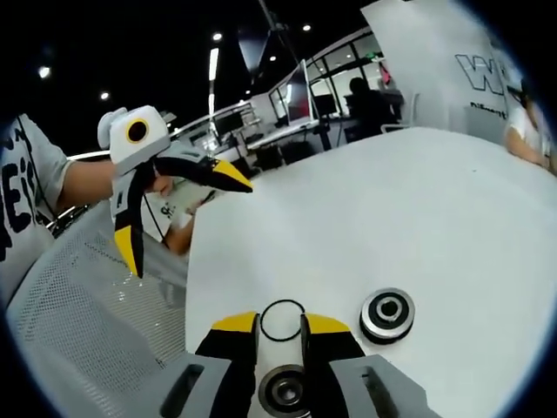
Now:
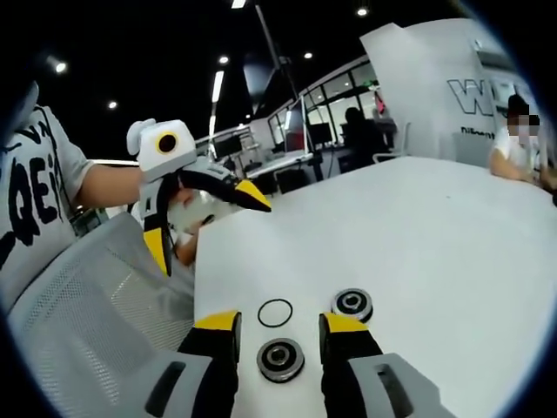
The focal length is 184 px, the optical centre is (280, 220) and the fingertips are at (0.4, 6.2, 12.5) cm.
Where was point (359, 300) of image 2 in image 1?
[398, 308]
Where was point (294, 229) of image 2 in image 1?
[301, 205]
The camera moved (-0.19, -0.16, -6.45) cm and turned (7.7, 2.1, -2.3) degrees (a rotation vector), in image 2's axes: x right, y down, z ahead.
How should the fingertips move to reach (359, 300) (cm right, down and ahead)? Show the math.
In image 1: (398, 308)
Lens distortion: too large to triangulate
Depth by eye ≈ 15.5 cm
Right of the camera ≈ 7.6 cm
Down from the camera ≈ 7.8 cm
Offset = (right, down, depth) - fingertips = (7.6, 7.8, 15.5) - (0.4, 6.2, 12.5) = (7.2, 1.6, 3.0) cm
Between the fingers? no
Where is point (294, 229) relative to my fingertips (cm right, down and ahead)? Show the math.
In image 1: (301, 205)
Lens distortion: small
Corrected for the turn = (301, 205) rotated by (-7.7, -2.1, 2.3) degrees = (294, 230)
Parallax in y = 230 - 229 = 1 px, too small to triangulate
Depth by eye ≈ 37.2 cm
Right of the camera = (x - centre x) * depth / focal length = (294 - 280) * 37.2 / 184 = 2.8 cm
Down from the camera = (y - centre y) * depth / focal length = (229 - 220) * 37.2 / 184 = 1.8 cm
Offset = (right, down, depth) - fingertips = (2.8, 1.8, 37.2) - (0.4, 6.2, 12.5) = (2.4, -4.4, 24.7) cm
Between the fingers? no
